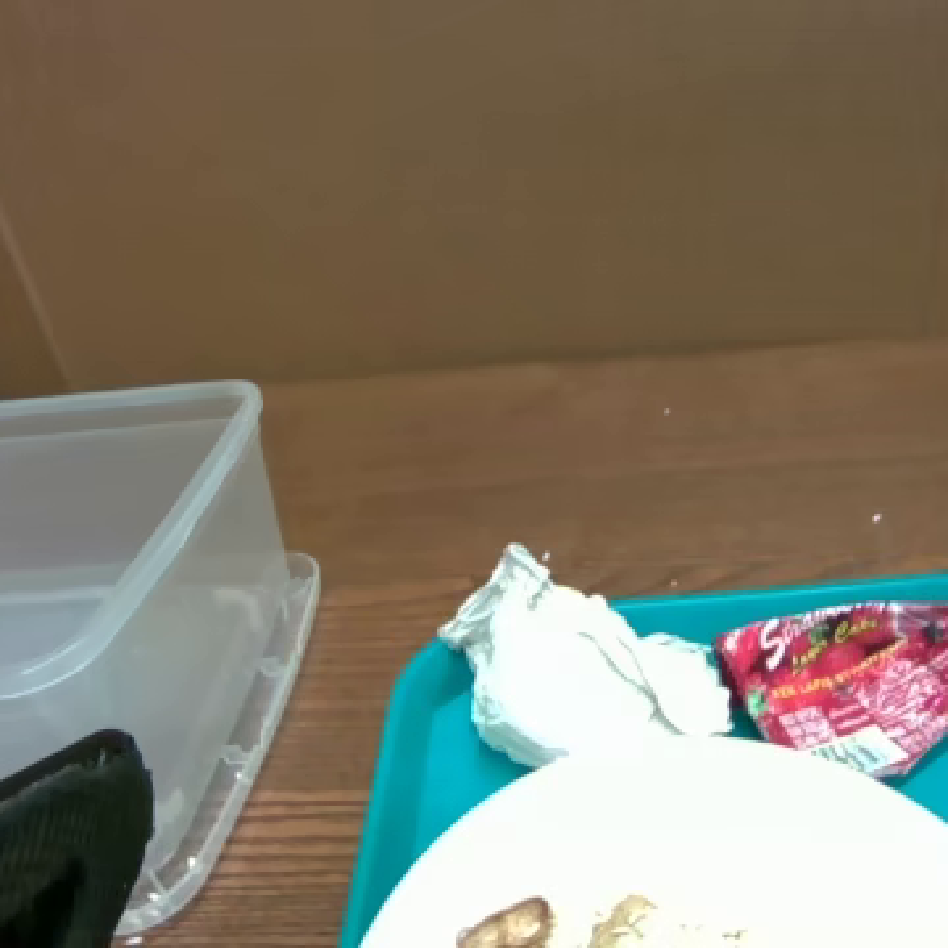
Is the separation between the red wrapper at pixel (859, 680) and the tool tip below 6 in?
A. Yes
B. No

B

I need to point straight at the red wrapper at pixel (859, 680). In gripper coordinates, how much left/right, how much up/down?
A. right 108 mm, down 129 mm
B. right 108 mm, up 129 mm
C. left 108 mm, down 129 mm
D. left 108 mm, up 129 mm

A

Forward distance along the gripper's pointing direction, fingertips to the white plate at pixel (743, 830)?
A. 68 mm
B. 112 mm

B

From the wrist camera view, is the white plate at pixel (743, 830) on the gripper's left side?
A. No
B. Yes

A

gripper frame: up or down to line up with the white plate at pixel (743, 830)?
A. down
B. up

A

